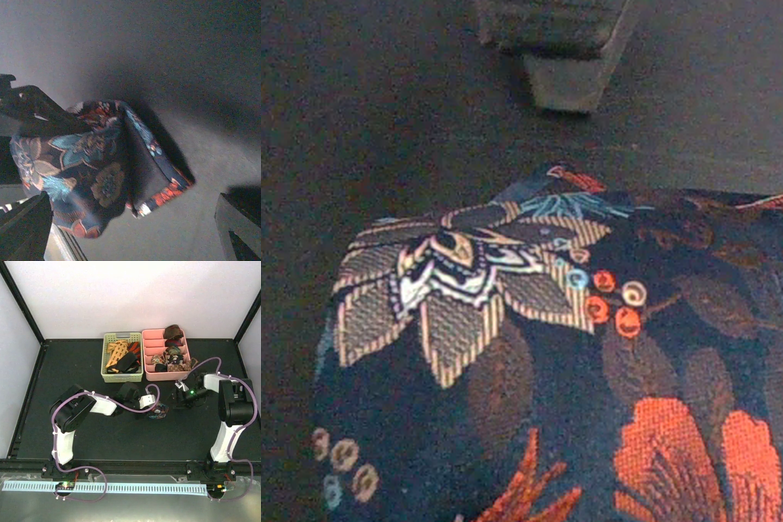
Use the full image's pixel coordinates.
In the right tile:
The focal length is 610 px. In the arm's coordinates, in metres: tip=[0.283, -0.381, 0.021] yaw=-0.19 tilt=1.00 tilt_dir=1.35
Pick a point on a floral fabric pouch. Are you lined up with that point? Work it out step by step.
Floral fabric pouch: pixel (603, 401)
Where the gripper would land if it went straight down: (608, 475)
Gap right in the picture ≈ -0.002 m
Gap up in the picture ≈ -0.004 m
Picture right, in the arm's axes = (cos(yaw), sin(yaw)) = (cos(-0.19), sin(-0.19)) = (0.982, -0.189)
Picture up, in the arm's axes = (-sin(yaw), cos(yaw)) = (0.189, 0.982)
Move = gap right * picture right + gap up * picture up = -0.002 * (0.982, -0.189) + (-0.004) * (0.189, 0.982) = (-0.003, -0.004) m
New position = tip + move = (0.283, -0.381) + (-0.003, -0.004) = (0.280, -0.385) m
Distance to move = sqrt((-0.003)^2 + (-0.004)^2) = 0.005 m
Lined up (within 0.02 m)? 0.005 < 0.02, so yes
